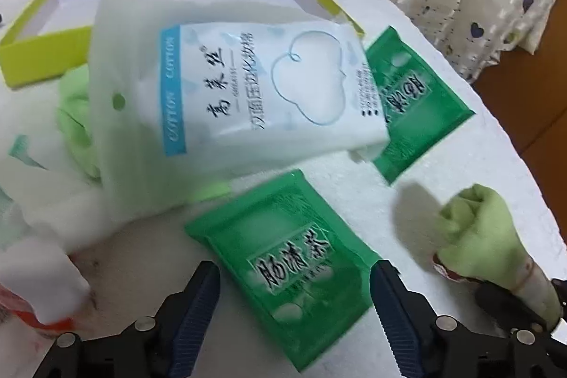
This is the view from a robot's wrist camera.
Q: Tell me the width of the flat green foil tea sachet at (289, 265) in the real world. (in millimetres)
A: About 77 mm.
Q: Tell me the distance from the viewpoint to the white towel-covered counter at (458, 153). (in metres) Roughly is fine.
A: Close to 0.23 m.
